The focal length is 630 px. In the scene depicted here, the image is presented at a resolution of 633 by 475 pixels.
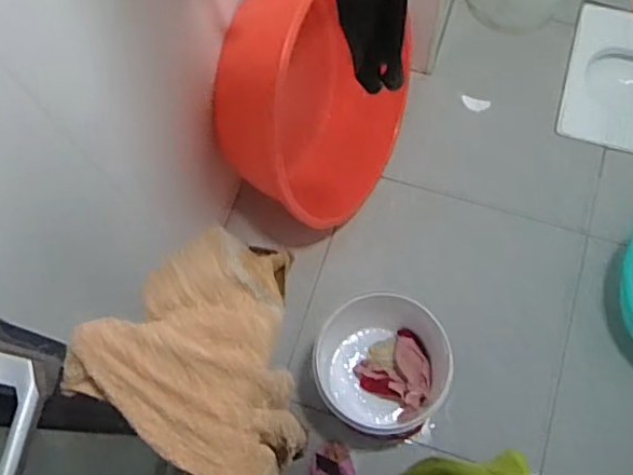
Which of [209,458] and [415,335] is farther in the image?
[415,335]

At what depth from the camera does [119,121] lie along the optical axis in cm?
94.4

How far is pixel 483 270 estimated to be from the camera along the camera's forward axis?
4.829 ft

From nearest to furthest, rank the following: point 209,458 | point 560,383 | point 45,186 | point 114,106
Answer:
point 209,458 → point 45,186 → point 114,106 → point 560,383

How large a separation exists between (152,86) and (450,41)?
1.14 m

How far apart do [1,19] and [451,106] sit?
1483 millimetres

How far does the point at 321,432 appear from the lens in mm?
1443

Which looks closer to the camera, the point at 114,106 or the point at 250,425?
the point at 250,425

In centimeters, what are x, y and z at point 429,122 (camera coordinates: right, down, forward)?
(36.4, -36.9, 200.2)

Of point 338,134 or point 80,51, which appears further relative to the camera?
point 338,134

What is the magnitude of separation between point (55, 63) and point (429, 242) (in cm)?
100.6

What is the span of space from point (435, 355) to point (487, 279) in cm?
21.9

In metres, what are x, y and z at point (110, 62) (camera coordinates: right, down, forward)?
(-0.295, -0.251, 0.899)

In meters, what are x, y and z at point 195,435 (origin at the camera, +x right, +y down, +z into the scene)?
(-0.090, 0.148, 0.468)

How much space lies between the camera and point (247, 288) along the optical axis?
553mm

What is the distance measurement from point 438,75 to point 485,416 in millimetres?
1021

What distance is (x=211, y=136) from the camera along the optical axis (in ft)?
4.12

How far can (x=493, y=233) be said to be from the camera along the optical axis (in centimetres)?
144.3

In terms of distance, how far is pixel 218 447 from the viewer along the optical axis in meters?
0.47

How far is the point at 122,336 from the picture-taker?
0.47 metres

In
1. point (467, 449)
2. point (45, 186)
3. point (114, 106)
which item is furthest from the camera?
point (467, 449)

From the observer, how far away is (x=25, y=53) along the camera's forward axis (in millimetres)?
731

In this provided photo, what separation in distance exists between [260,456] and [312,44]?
1.23 m
